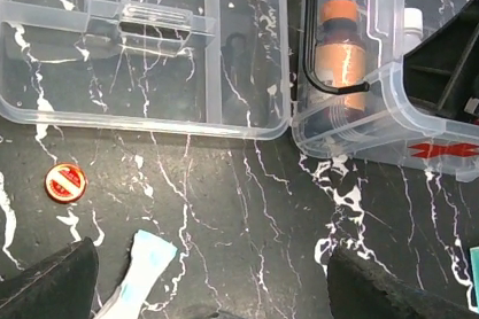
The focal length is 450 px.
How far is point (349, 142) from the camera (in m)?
0.32
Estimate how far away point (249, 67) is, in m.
0.35
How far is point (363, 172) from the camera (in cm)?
38.4
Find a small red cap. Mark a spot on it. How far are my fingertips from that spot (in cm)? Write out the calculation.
Where the fingertips would meet: at (209, 256), depth ≈ 14.9 cm
Small red cap: at (66, 184), depth ≈ 29.1 cm
Ahead = object depth − fingertip depth = 29.1 − 14.9 = 14.2 cm
Right of the fingertips ≈ -9.4 cm
Down from the fingertips ≈ -2.9 cm
Straight-line distance = √(ahead² + right² + down²) = √(14.2² + (-9.4)² + (-2.9)²) = 17.3 cm
